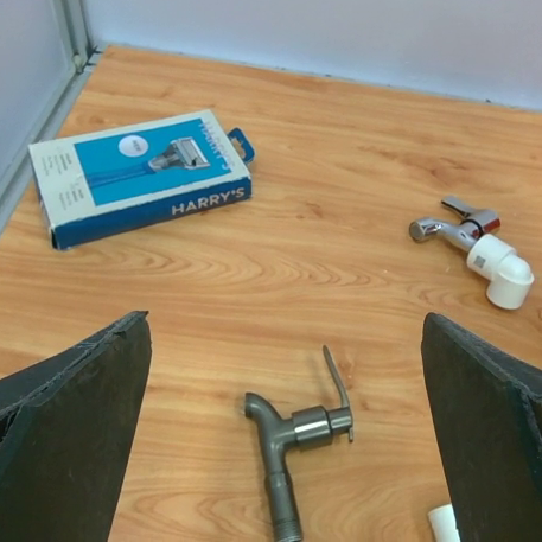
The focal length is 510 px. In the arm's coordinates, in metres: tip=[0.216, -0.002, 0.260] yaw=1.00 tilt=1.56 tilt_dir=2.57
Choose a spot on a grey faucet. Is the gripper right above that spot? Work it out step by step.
Grey faucet: pixel (304, 432)
Spot straight below the gripper: (247, 519)
Gap right in the picture ≈ 0.036 m
Gap up in the picture ≈ 0.053 m
Picture right, in the arm's axes = (cos(yaw), sin(yaw)) = (cos(1.00), sin(1.00)) = (0.540, 0.841)
Picture up, in the arm's axes = (-sin(yaw), cos(yaw)) = (-0.841, 0.540)
Move = gap right * picture right + gap up * picture up = 0.036 * (0.540, 0.841) + 0.053 * (-0.841, 0.540) = (-0.025, 0.059) m
Goal = tip + move = (0.216, -0.002) + (-0.025, 0.059) = (0.191, 0.057) m
Distance to move = sqrt((-0.025)^2 + 0.059^2) = 0.064 m
Lined up (within 0.02 m)? 0.064 >= 0.02, so no
